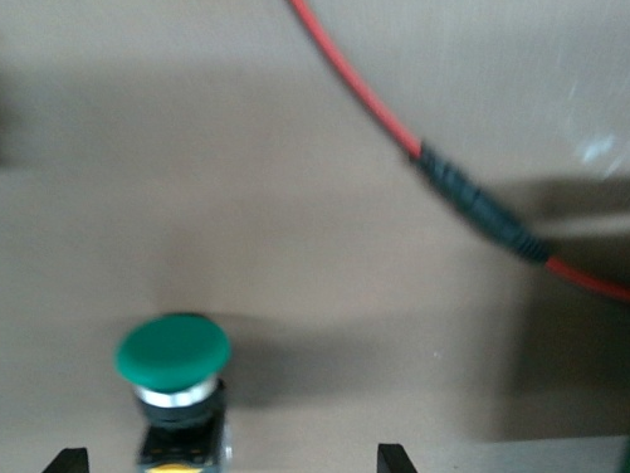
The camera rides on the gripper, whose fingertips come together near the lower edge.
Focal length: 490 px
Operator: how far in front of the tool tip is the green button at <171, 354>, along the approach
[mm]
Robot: ~6 millimetres
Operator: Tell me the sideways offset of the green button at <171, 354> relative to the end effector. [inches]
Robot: 0.9 inches left
